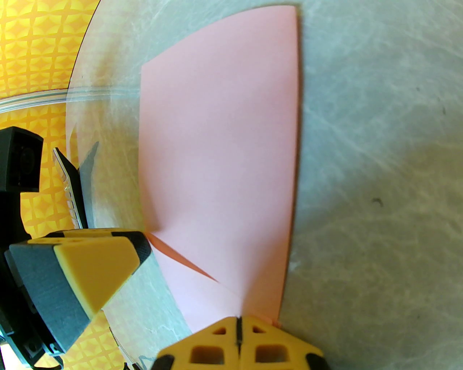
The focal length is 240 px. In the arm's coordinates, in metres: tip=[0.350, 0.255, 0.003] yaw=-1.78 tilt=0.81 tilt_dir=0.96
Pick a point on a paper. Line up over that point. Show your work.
Paper: pixel (220, 145)
Going straight down, the gripper lands at: (244, 318)
Gap right in the picture ≈ -0.008 m
Gap up in the picture ≈ 0.068 m
Picture right, in the arm's axes = (cos(yaw), sin(yaw)) = (cos(-1.78), sin(-1.78)) = (-0.208, -0.978)
Picture up, in the arm's axes = (-sin(yaw), cos(yaw)) = (0.978, -0.208)
Move = gap right × picture right + gap up × picture up = -0.008 × (-0.208, -0.978) + 0.068 × (0.978, -0.208) = (0.068, -0.006) m
Target = tip + move = (0.350, 0.255) + (0.068, -0.006) = (0.418, 0.249) m
Length of the move = √(0.068² + (-0.006)²) = 0.068 m
Lined up before moving (within 0.02 m)? 0.068 ≥ 0.02, so no
